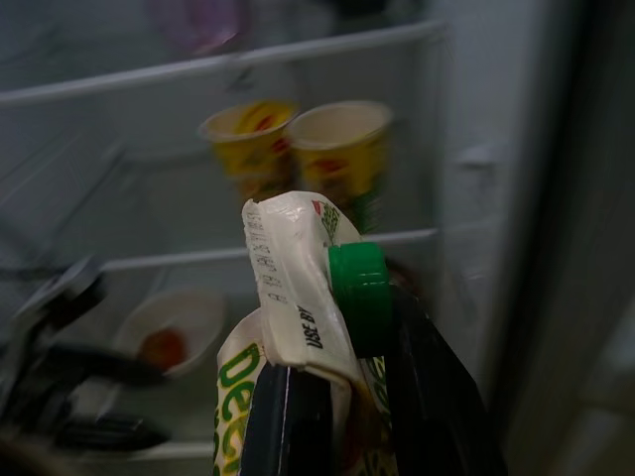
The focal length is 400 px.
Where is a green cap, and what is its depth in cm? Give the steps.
Pixel: (358, 295)
Opposite edges: (355, 243), (370, 357)
Apparent span = sqrt((370 - 355)^2 + (357 - 243)^2) = 115 px
True span ≈ 2.6 cm
Depth = focal length * true span / apparent span = 400 * 2.6 / 115 = 9.0 cm
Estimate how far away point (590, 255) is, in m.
0.154
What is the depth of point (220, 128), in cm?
37.7
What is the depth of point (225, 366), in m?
0.125
